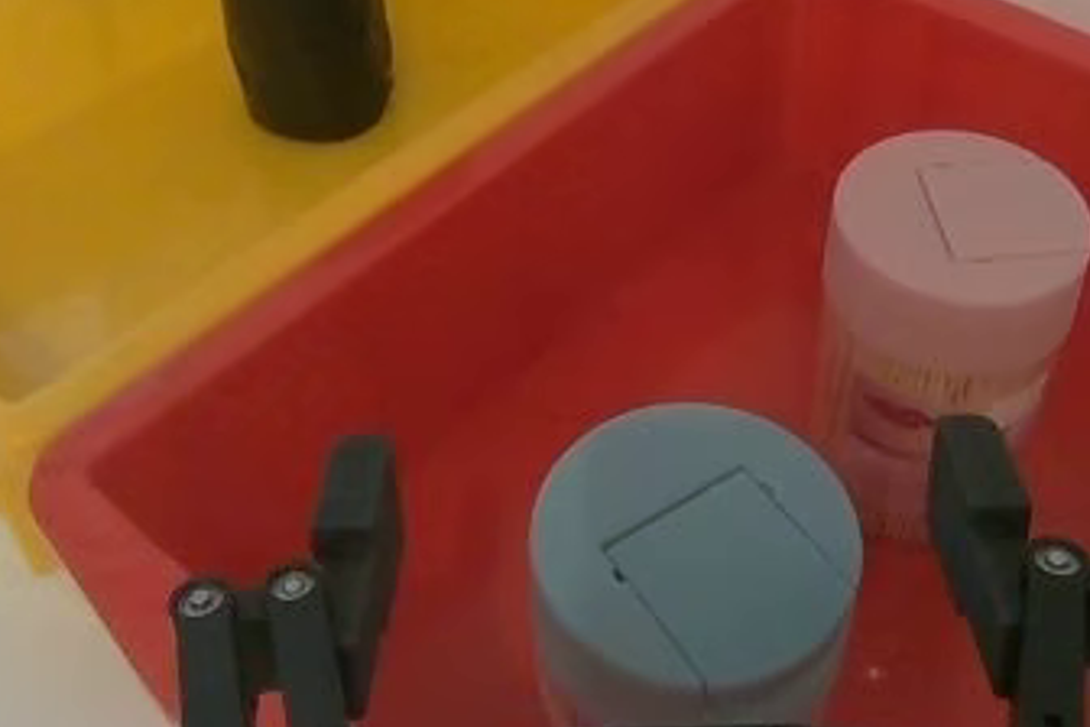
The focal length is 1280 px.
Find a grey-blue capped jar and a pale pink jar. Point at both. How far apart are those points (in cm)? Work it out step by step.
Grey-blue capped jar: pixel (699, 559), depth ≈ 18.6 cm
Pale pink jar: pixel (958, 277), depth ≈ 23.3 cm
Offset in the image plane ≈ 6.3 cm
Depth offset = 23.3 - 18.6 = 4.7 cm
Total distance = sqrt(offset in the image plane^2 + depth offset^2) = sqrt(6.3^2 + 4.7^2) = 7.9 cm
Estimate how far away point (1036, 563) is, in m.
0.15
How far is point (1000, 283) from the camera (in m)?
0.23
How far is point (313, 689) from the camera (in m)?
0.14
